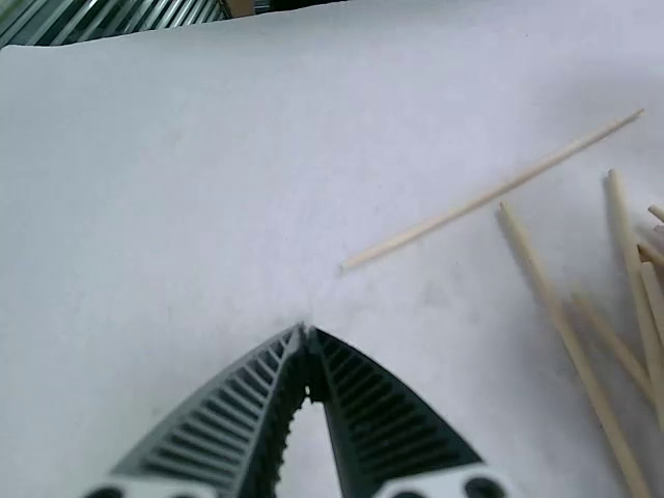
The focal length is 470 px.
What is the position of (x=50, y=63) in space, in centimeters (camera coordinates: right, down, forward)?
(-26.6, -17.5, 44.1)

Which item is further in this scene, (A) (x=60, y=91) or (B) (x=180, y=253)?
(A) (x=60, y=91)

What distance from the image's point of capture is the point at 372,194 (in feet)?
0.86

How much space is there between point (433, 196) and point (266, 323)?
0.11 meters

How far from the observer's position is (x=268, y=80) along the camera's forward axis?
34.9 cm

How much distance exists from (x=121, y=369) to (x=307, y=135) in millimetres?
174

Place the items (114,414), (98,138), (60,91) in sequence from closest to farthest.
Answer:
(114,414), (98,138), (60,91)

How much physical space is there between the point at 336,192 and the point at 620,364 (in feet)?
0.52

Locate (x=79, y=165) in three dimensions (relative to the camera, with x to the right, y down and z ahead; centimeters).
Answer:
(-18.1, -6.1, 33.7)

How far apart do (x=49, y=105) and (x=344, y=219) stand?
0.992 feet

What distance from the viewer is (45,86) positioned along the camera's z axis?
1.366ft

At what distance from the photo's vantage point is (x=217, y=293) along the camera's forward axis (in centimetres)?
24.5

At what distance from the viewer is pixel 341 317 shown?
0.22 m

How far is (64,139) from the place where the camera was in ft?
1.18

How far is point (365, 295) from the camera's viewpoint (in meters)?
0.23

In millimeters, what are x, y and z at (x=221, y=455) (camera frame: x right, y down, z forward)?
(-20, 37, 85)

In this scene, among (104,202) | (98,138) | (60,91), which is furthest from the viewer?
(60,91)

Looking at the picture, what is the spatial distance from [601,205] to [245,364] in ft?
0.64

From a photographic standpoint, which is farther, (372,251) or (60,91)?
(60,91)

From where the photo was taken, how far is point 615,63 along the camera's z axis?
28.1 centimetres

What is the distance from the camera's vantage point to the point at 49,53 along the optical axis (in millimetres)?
455

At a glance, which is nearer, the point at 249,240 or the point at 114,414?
the point at 114,414

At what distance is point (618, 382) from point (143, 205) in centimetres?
26.9
